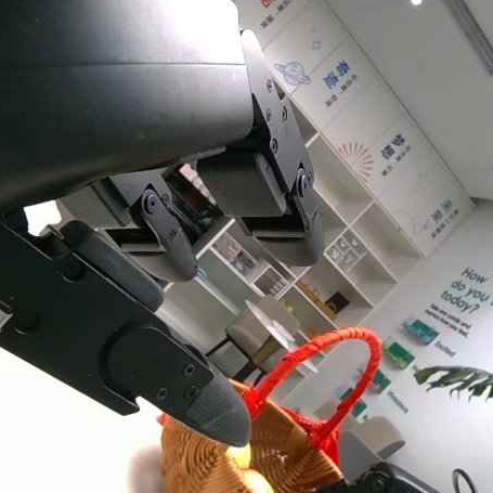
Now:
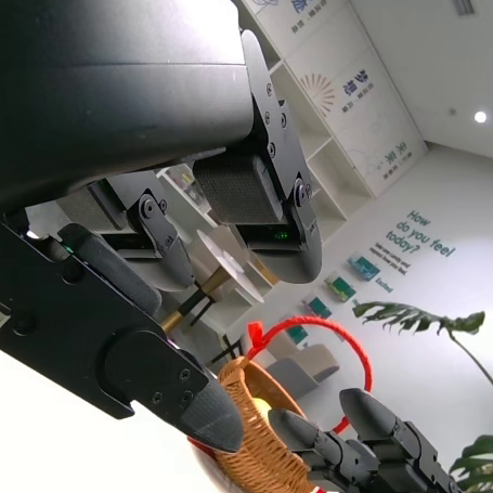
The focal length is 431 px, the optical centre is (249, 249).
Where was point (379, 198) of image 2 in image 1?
[429, 258]
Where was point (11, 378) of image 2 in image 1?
[74, 442]
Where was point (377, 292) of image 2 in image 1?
[438, 356]
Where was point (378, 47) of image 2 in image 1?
[412, 111]
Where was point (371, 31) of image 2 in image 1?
[403, 98]
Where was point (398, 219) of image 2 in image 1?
[452, 278]
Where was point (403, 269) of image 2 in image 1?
[464, 330]
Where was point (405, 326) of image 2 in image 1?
[475, 392]
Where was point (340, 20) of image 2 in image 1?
[372, 90]
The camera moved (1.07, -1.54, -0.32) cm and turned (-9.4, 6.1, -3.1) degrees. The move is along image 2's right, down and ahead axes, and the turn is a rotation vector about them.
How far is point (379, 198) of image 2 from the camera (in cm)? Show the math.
Same point in image 1: (429, 258)
Lens distortion: small
With the camera's turn undone = (429, 258) rotated by (9.4, -6.1, 3.1) degrees = (380, 196)
Shift in y = 196 - 198 = -2 px, too small to triangulate
Estimated depth ≈ 411.6 cm
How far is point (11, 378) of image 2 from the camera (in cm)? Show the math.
Same point in image 1: (74, 442)
Lens distortion: small
With the camera's turn undone = (74, 442) rotated by (9.4, -6.1, 3.1) degrees = (21, 359)
Shift in y = 359 - 378 = -19 px
Pixels from centre = 359 - 249 = 110 px
Depth = (focal length · move down - pixels from centre · move ahead) / shift = (431 · (-1.54) - 110 · (-0.32)) / (-19) = (-663.74 - (-35.2)) / (-19) = -628.54 / (-19) = 33.1 cm
